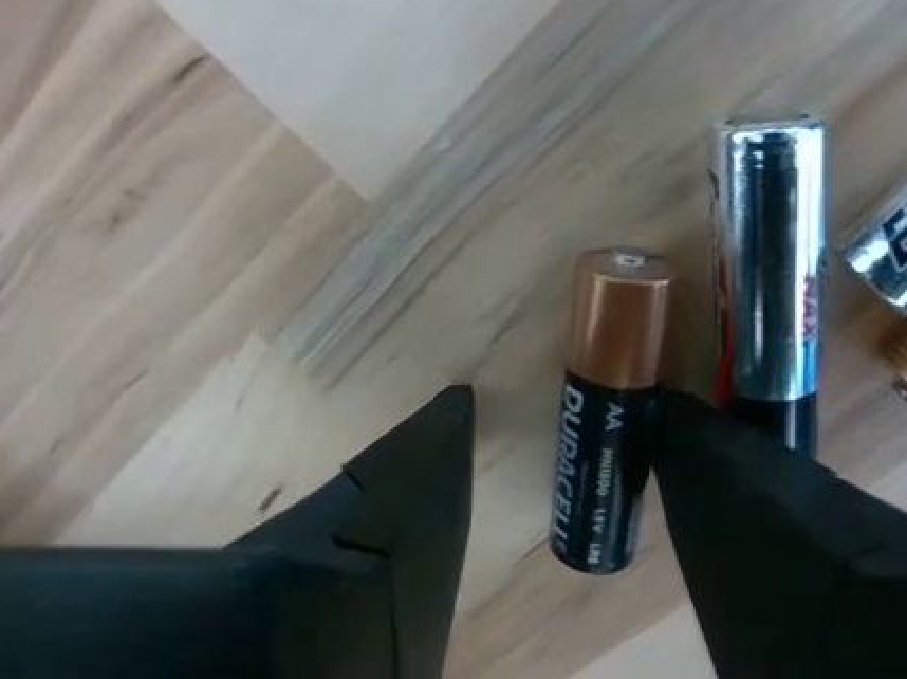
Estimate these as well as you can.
### In the wrist view, how should the gripper be shifted to sit in line with the silver battery at (770, 235)?
right by 2.1 cm and up by 3.6 cm

### In the wrist view, how should the gripper be shifted to sit in line with the copper-topped black battery at (597, 394)?
right by 0.2 cm and up by 1.4 cm

